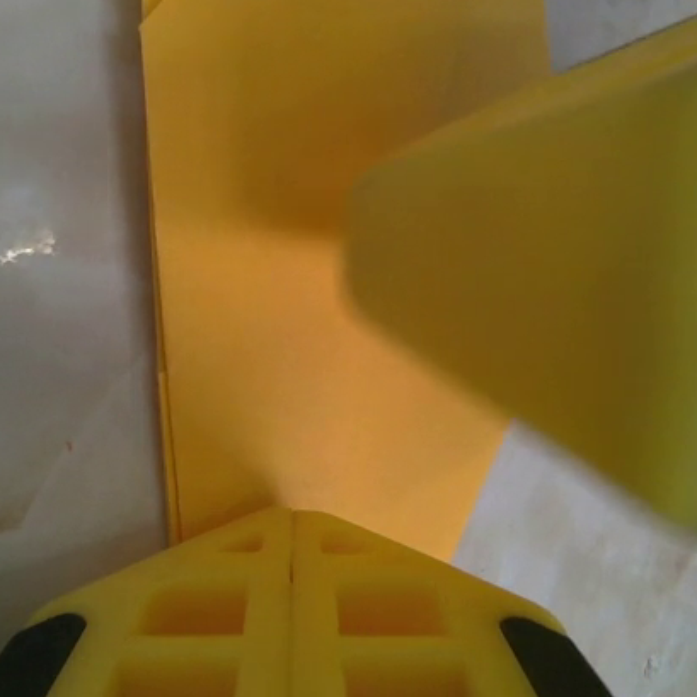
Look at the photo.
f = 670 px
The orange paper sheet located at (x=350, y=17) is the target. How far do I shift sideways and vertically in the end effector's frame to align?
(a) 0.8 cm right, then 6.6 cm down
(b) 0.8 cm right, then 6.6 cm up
(b)
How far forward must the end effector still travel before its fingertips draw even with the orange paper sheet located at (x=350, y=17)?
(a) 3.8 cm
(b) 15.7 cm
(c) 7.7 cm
(a)
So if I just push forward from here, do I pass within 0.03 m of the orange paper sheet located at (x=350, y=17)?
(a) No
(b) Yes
(a)
